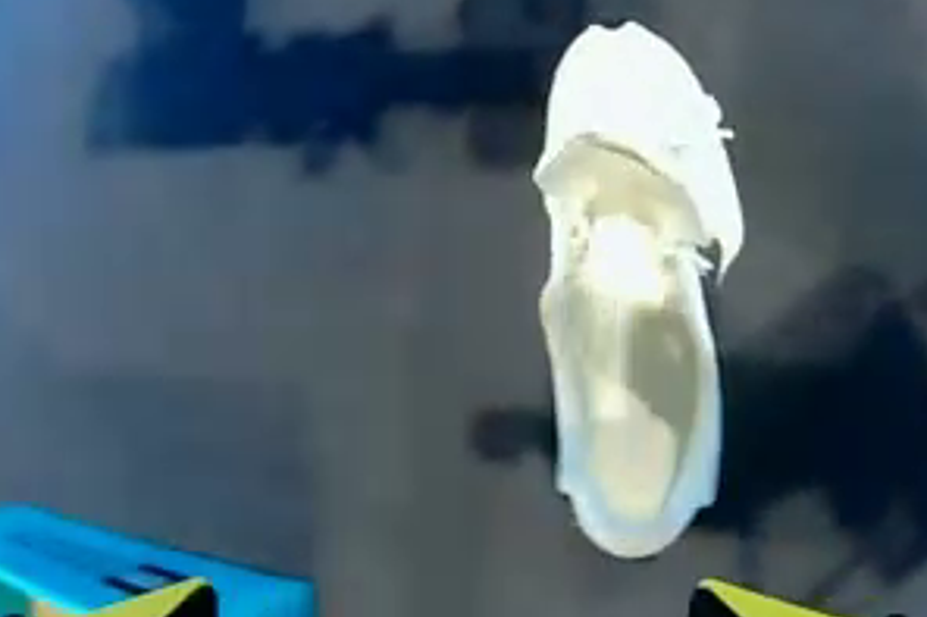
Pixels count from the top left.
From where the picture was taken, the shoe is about 0.284 m away.
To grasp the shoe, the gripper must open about 0.075 m.
